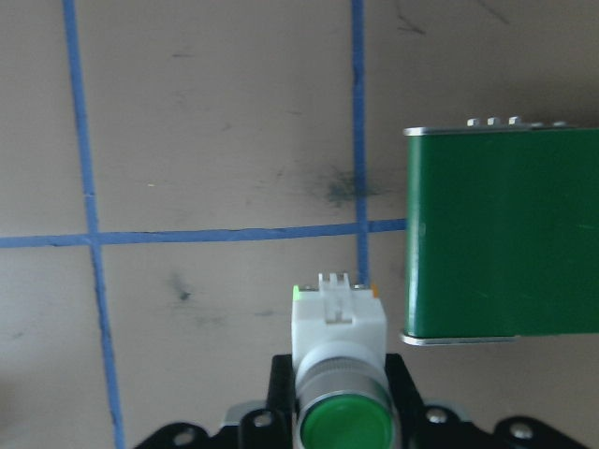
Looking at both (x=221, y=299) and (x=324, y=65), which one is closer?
(x=324, y=65)

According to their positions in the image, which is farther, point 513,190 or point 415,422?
point 513,190

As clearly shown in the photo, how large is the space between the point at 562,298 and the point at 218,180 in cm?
28.7

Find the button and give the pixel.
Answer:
(339, 352)

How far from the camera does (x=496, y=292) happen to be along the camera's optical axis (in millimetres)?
316

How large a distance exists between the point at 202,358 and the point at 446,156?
11.18 inches

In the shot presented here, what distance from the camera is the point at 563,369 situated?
15.72 inches

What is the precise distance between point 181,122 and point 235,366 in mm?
230

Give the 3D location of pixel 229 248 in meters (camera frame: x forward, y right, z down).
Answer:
(0.390, -0.068, 0.024)

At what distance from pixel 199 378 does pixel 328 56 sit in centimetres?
31.6

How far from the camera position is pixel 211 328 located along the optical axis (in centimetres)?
40.4

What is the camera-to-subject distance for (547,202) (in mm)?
304

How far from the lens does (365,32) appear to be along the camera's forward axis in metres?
0.356

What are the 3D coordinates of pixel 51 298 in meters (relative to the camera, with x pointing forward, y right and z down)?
(0.404, -0.237, 0.072)

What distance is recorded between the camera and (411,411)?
0.394 feet

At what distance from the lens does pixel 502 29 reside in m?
0.352

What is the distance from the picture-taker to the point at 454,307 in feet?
1.046

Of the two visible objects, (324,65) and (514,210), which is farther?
(324,65)
